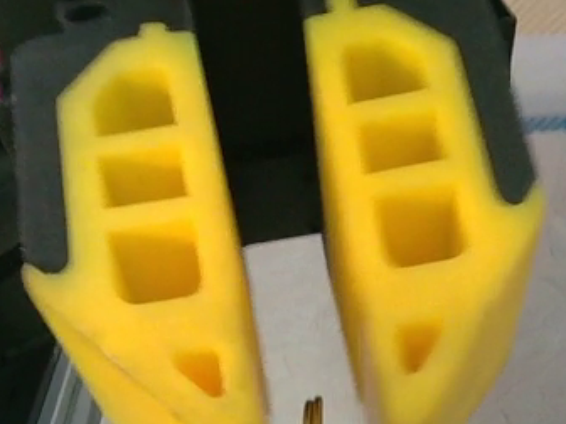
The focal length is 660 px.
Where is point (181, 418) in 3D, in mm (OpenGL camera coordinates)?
(-12, -23, -73)

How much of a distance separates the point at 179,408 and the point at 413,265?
0.119 feet

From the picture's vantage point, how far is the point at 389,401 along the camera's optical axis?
0.073 meters

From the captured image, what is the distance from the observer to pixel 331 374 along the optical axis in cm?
39.0

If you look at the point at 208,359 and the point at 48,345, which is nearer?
the point at 208,359

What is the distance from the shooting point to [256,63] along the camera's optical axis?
0.407 ft

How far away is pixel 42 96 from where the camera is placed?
9.5 centimetres

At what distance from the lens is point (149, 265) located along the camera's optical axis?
0.281 feet

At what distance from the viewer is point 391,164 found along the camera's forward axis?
0.091 meters

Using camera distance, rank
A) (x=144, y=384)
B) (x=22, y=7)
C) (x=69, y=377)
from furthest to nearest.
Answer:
1. (x=69, y=377)
2. (x=22, y=7)
3. (x=144, y=384)

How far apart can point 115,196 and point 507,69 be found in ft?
0.183

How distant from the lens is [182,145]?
89 mm

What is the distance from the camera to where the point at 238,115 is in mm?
130

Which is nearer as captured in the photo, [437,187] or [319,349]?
[437,187]

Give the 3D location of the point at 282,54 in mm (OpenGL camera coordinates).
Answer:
(0, 28, -123)

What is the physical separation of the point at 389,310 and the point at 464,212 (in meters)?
0.016

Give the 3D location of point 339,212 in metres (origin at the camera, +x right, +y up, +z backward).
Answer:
(0.007, 0.000, -0.086)

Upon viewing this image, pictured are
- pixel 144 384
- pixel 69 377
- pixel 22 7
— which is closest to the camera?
pixel 144 384

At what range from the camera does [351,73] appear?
0.314 feet

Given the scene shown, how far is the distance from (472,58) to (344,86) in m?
0.018

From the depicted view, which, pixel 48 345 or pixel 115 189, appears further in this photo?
pixel 48 345

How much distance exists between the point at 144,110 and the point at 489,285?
5.5 cm
